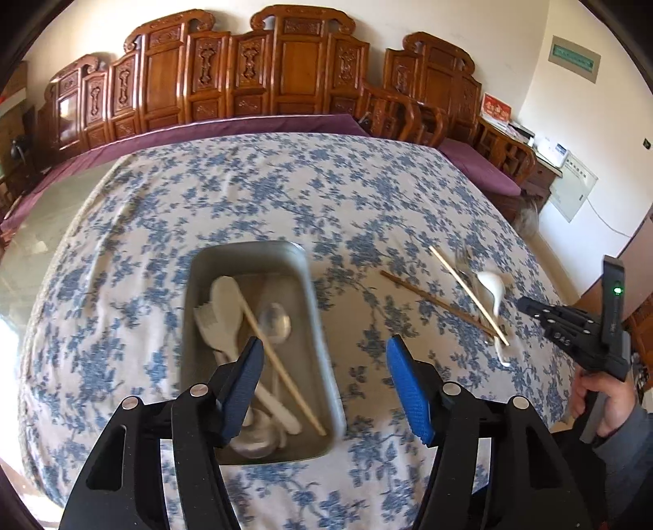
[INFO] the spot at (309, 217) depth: 37.8 cm.
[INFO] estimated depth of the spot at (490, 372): 25.0 cm.
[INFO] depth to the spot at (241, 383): 8.5 cm.
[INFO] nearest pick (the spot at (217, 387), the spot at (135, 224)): The spot at (217, 387).
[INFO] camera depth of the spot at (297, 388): 22.2 cm.
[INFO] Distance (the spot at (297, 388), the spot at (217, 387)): 15.9 cm.
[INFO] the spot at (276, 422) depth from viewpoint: 19.7 cm.
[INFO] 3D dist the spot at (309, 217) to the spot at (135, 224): 29.6 cm.
